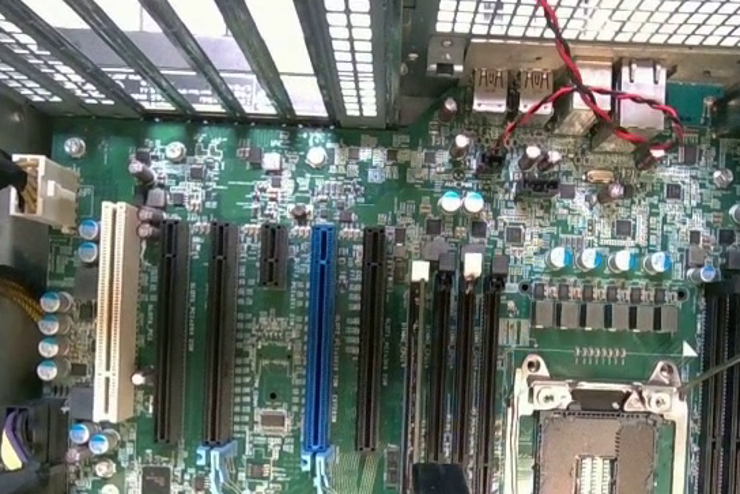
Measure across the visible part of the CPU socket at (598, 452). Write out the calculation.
Real size ≈ 6.5 cm
Endpoints: (535, 450), (688, 457)
Size in the image = √((688 − 535)² + (457 − 450)²) = 153 px
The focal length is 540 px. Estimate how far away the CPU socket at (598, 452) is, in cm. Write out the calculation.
Depth = focal length × real size ÷ size in the image = 540 × 6.5 ÷ 153 = 22.9 cm
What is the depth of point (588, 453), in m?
0.221
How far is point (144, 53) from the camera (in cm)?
16.9
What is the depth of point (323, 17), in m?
0.142
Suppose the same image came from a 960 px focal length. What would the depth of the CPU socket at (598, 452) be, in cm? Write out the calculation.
Depth = focal length × real size ÷ size in the image = 960 × 6.5 ÷ 153 = 40.8 cm
